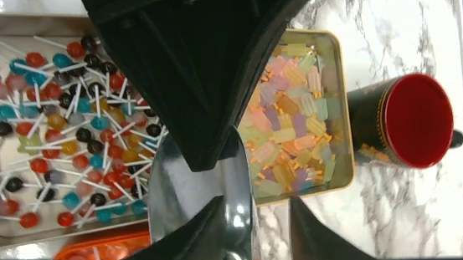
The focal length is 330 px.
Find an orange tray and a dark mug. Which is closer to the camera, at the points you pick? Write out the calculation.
Orange tray: at (92, 255), depth ≈ 31.8 cm
Dark mug: at (400, 116), depth ≈ 37.0 cm
Comparison: 31.8 < 37.0
Closer: orange tray
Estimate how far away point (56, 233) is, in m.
0.294
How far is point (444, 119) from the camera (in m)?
0.372
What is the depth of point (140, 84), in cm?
13.4
